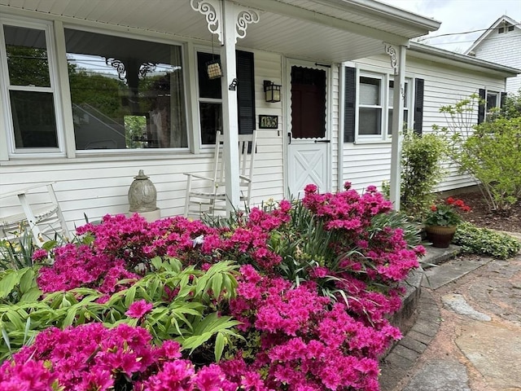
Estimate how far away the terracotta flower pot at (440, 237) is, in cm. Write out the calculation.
Endpoints: (424, 228), (456, 228)
True size ≈ 36.3 cm
Size in the image = 456 - 424 = 32 px
Focal length ≈ 350 px
Distance = focal length * true size / size in the image = 350 * 36.3 / 32 = 397.0 cm
